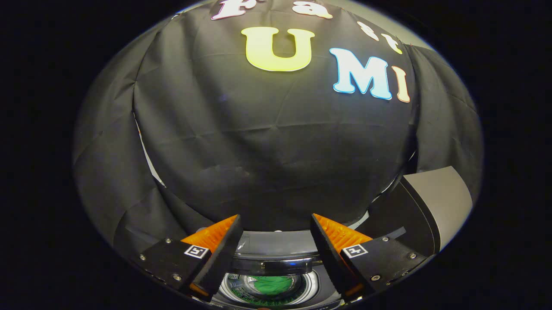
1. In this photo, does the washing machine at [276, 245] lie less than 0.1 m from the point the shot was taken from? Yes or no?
No.
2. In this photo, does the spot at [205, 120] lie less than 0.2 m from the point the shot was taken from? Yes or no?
No.
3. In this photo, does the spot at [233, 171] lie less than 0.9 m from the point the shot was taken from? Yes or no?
Yes.
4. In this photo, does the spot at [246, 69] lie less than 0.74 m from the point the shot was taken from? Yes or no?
Yes.
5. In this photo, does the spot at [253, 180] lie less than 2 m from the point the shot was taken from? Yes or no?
Yes.
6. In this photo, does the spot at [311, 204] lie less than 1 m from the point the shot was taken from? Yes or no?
Yes.
